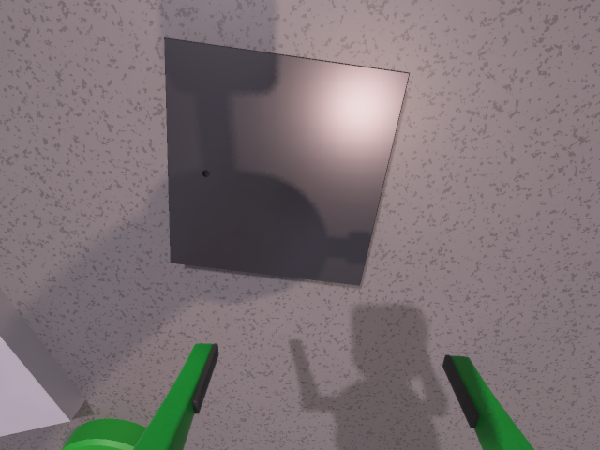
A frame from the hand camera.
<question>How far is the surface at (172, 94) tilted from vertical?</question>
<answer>90 deg</answer>
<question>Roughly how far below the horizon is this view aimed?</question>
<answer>67 deg</answer>
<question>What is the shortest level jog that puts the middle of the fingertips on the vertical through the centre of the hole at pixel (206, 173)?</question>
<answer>7.4 centimeters</answer>
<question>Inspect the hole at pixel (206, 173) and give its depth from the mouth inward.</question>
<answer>0.3 centimeters</answer>
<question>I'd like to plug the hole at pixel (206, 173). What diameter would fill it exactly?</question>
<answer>0.4 centimeters</answer>
